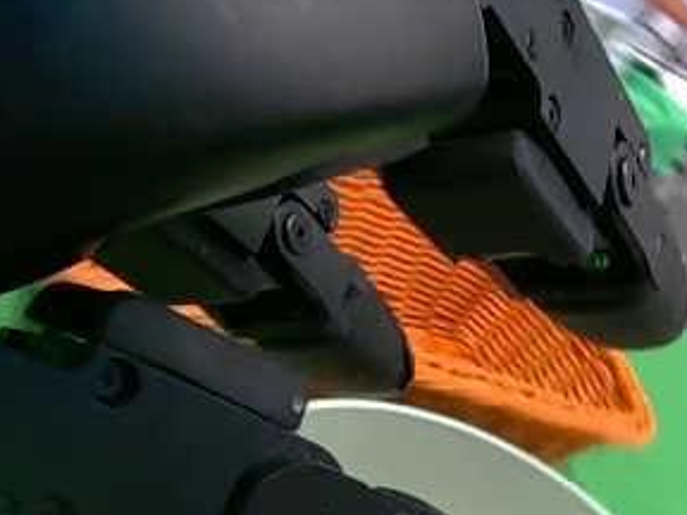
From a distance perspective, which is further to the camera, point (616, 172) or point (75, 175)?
point (616, 172)

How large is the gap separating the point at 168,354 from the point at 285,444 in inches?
0.73

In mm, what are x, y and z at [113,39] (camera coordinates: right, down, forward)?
(-17, -16, 75)

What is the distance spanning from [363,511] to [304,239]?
64 millimetres

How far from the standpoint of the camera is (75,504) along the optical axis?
0.099 m

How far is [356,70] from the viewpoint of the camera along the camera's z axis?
8.9 centimetres

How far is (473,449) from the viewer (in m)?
0.340

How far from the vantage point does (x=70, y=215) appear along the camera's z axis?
0.078 m

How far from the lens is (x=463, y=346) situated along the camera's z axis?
54.6 centimetres

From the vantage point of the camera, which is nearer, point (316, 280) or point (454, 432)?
point (316, 280)

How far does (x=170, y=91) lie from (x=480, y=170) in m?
0.067

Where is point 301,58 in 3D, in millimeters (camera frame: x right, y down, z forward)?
(-3, -17, 85)

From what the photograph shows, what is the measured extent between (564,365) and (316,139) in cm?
42.7

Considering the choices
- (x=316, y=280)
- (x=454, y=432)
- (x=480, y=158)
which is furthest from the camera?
(x=454, y=432)

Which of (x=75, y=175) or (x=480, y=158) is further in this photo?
(x=480, y=158)

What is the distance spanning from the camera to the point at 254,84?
0.268 feet

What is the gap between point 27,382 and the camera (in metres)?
0.097

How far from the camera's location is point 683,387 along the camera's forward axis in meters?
0.674

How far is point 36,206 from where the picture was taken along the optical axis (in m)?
0.076

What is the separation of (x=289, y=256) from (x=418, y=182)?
3.6 centimetres

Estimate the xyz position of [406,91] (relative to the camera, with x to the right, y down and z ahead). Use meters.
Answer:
(0.006, -0.016, 0.094)

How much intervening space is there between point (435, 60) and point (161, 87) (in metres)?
0.031

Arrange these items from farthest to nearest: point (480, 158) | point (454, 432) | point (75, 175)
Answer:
point (454, 432)
point (480, 158)
point (75, 175)
